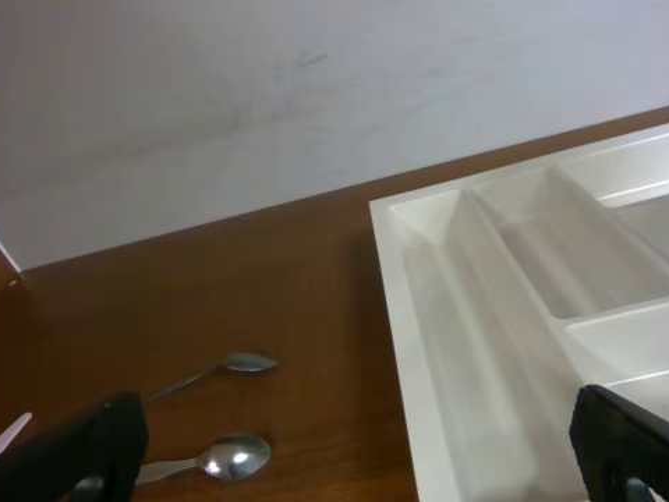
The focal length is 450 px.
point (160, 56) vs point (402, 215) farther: point (160, 56)
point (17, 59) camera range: 54 centimeters
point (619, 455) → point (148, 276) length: 55 centimeters
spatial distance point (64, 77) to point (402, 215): 43 centimeters
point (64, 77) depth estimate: 55 centimeters
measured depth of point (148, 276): 55 centimeters
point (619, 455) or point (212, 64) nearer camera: point (619, 455)
